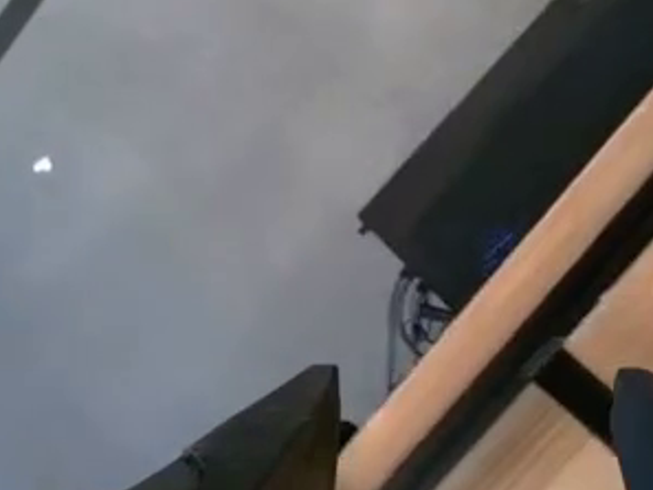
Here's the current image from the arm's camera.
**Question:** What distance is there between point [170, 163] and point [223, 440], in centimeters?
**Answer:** approx. 133 cm

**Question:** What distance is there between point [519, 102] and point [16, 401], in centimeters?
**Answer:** approx. 119 cm

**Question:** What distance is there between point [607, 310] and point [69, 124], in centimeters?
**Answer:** approx. 143 cm

